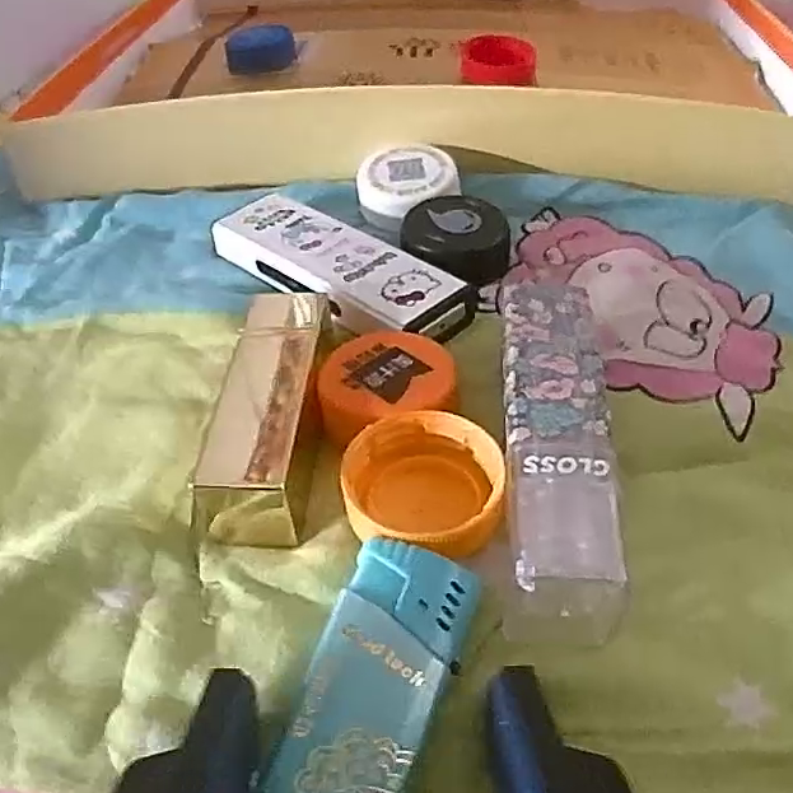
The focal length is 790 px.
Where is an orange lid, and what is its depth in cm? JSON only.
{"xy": [386, 377], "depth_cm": 16.3}
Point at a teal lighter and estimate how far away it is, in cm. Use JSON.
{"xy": [354, 761], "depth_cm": 11.3}
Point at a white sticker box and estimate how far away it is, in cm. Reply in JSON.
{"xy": [341, 270], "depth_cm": 19.2}
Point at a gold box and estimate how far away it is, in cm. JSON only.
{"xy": [265, 415], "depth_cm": 15.3}
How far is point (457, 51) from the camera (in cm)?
30.1
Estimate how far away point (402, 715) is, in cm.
11.8
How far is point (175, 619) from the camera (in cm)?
14.3
